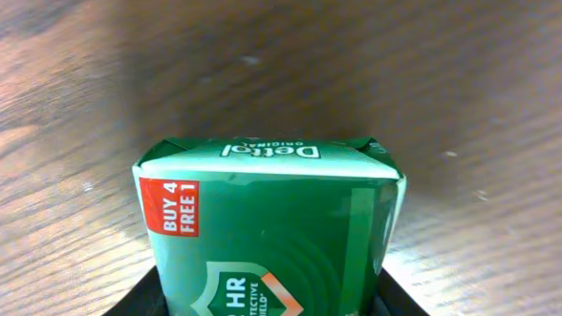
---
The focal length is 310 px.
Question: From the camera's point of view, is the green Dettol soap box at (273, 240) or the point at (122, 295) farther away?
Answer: Of the point at (122, 295) and the green Dettol soap box at (273, 240), the one farther from the camera is the point at (122, 295).

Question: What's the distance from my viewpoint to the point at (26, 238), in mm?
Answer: Relative to the camera, the point at (26, 238) sits at a depth of 97 mm.

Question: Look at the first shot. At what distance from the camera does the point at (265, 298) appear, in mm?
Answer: The point at (265, 298) lies at roughly 65 mm from the camera.

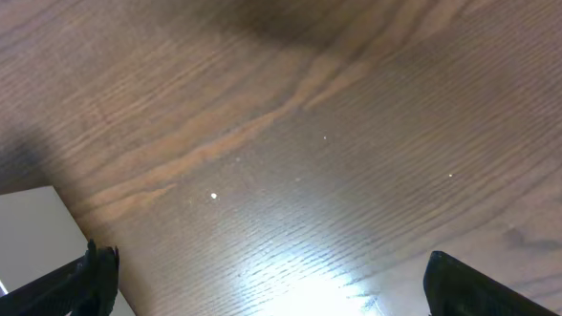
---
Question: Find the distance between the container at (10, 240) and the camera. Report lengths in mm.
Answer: The photo places the container at (10, 240) at a depth of 227 mm.

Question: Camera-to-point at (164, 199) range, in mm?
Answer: The point at (164, 199) is at a depth of 292 mm.

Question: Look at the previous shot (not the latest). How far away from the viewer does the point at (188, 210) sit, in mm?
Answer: The point at (188, 210) sits 60 mm from the camera.

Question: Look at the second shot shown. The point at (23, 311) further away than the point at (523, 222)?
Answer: no

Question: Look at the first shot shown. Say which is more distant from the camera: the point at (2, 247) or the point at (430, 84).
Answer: Of the point at (2, 247) and the point at (430, 84), the one sitting further away is the point at (2, 247).

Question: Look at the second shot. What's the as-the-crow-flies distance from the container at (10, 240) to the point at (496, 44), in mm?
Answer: The vector from the container at (10, 240) to the point at (496, 44) has a length of 420 mm.

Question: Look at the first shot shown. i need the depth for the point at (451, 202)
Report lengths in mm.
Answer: Judging by eye, the point at (451, 202) is 90 mm from the camera.

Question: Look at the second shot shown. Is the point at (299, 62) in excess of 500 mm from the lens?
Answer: no

